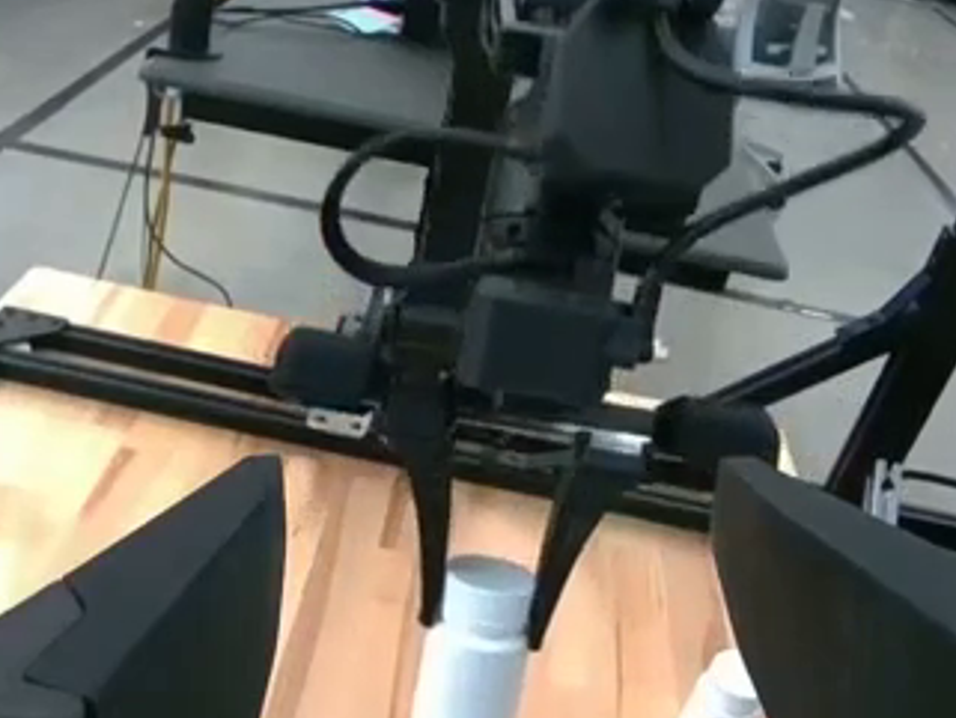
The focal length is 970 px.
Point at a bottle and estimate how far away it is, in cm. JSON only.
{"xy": [472, 677], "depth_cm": 35.4}
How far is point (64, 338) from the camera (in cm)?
86.4
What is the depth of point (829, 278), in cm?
318.0
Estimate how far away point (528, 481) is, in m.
0.804
